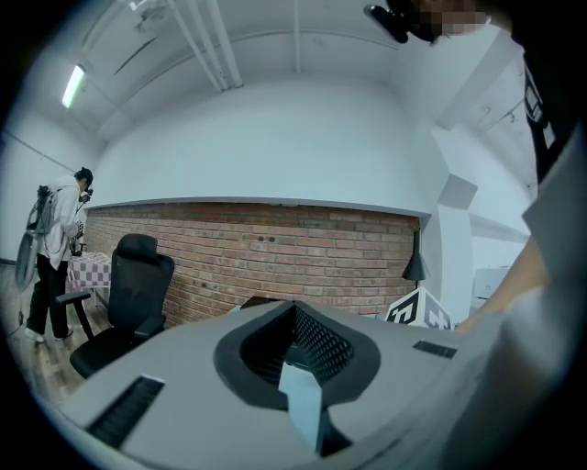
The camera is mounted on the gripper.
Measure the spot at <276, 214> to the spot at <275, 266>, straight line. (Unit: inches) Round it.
13 in
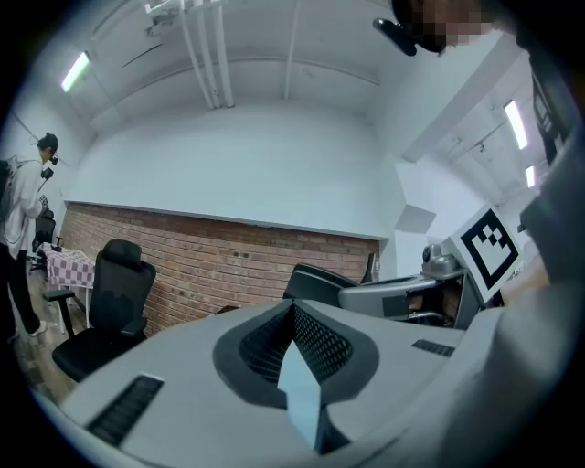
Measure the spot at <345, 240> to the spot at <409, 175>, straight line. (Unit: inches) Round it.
30 in
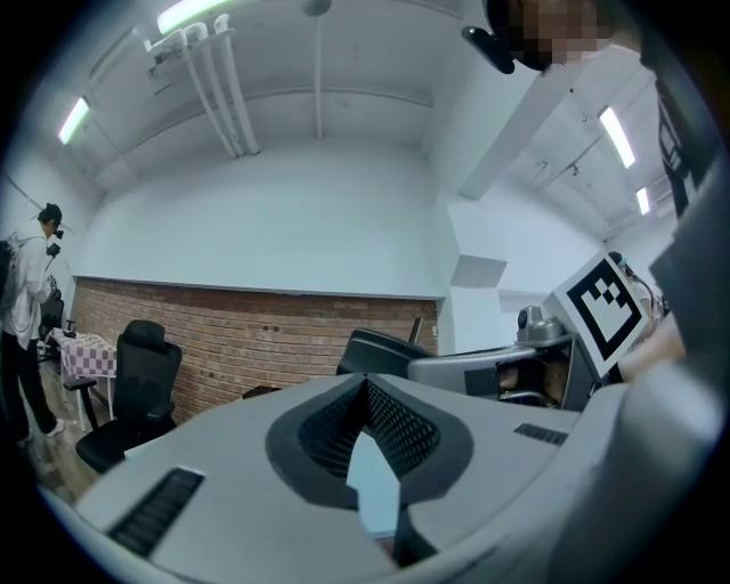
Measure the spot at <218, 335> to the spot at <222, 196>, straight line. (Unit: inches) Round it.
42 in
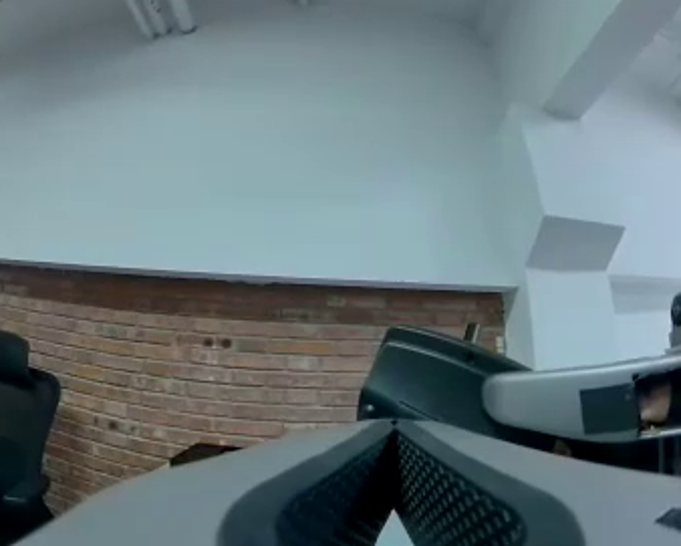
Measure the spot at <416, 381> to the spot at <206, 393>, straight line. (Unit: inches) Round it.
41 in
